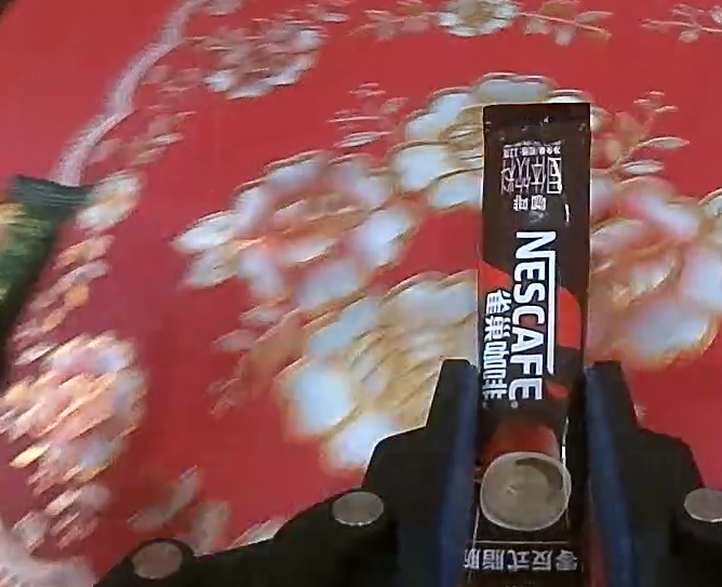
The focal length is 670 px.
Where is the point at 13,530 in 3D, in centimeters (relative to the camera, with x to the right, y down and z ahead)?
(-11.3, 7.6, 18.1)

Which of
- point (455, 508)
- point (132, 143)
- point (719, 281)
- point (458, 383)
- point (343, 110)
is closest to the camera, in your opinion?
point (455, 508)

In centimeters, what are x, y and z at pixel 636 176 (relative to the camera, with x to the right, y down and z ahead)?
(7.4, -3.1, 16.8)

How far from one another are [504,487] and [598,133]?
117 mm

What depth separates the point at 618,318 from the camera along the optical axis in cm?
15.0

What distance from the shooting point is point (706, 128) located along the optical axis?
0.166m

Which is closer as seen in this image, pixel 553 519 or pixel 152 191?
pixel 553 519

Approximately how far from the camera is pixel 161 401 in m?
0.185

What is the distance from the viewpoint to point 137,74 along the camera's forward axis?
0.931ft

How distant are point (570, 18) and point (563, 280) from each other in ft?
0.417

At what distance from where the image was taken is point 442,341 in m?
0.164

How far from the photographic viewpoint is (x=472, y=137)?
19.4 cm

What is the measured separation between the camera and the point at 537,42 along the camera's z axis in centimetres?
20.7

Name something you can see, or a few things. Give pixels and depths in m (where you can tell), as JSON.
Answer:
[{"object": "green packet", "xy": [7, 244]}, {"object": "dark brown Nescafe coffee stick", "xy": [527, 320], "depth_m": 0.125}]

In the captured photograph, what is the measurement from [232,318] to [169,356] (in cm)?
2.3

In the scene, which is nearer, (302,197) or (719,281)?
(719,281)

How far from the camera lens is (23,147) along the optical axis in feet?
0.955

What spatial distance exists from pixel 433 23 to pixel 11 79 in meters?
0.266
